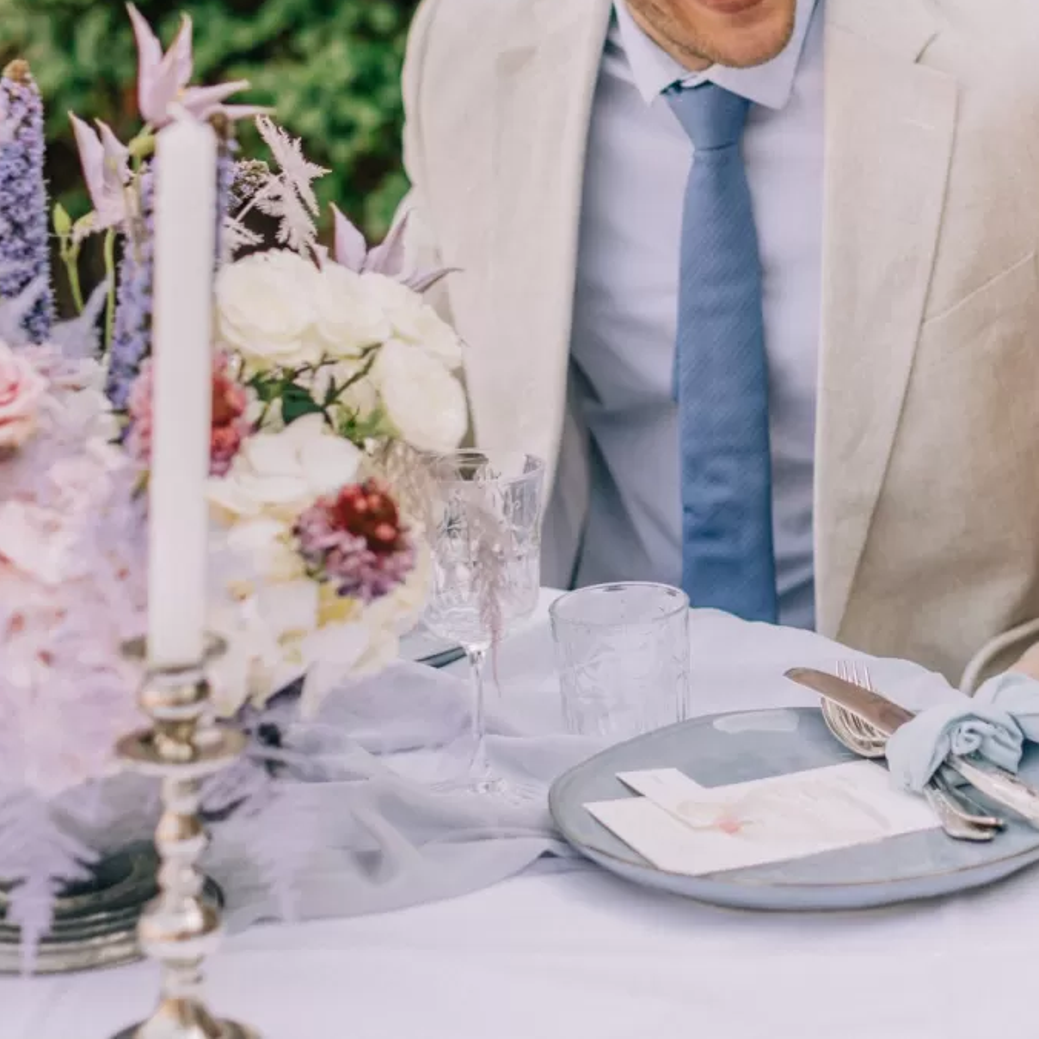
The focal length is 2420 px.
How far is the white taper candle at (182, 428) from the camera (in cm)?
119.6
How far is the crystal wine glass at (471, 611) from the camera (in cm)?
180.8
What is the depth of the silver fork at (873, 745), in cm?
167.3
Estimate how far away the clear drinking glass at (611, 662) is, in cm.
183.8
